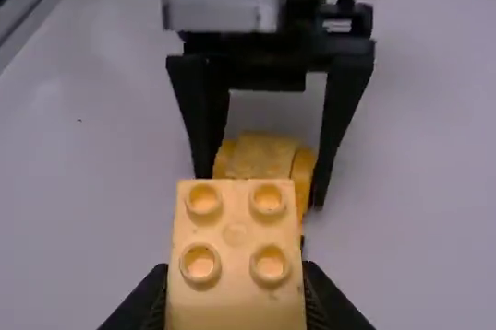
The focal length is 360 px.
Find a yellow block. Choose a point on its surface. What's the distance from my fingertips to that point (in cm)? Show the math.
Where the fingertips would meet: at (239, 283), depth ~ 9.5 cm
Yellow block: at (234, 302), depth ~ 8.2 cm
Forward = object depth - fingertip depth = 8.2 - 9.5 = -1.3 cm
Right of the fingertips ~ -0.1 cm
Down from the fingertips ~ 0.0 cm
Distance = sqrt(forward**2 + right**2 + down**2) = sqrt((-1.3)**2 + (-0.1)**2 + 0.0**2) = 1.3 cm
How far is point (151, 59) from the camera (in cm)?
32.4
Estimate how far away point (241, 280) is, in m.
0.084
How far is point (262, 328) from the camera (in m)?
0.080
